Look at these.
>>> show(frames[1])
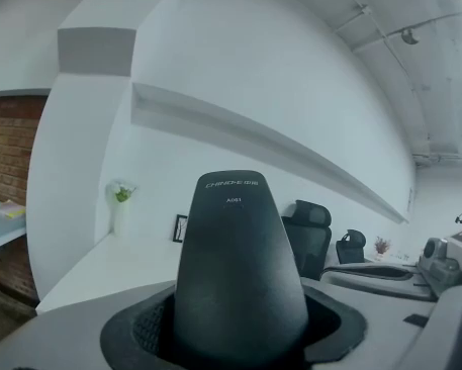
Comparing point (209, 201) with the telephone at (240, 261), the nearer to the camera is the telephone at (240, 261).
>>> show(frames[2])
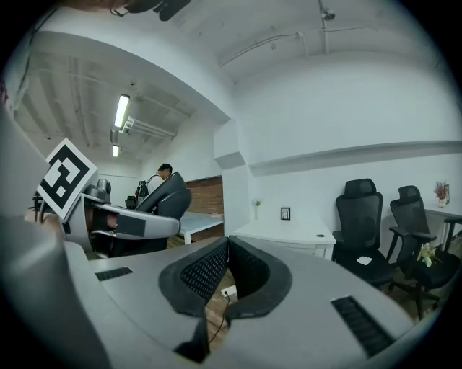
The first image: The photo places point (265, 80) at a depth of 77.4 cm.
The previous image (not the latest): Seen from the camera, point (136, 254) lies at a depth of 52.5 cm.
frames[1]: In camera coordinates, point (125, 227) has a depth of 64.5 cm.
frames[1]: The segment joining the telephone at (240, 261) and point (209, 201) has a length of 4.6 cm.
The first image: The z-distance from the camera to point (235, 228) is 9.0 cm.
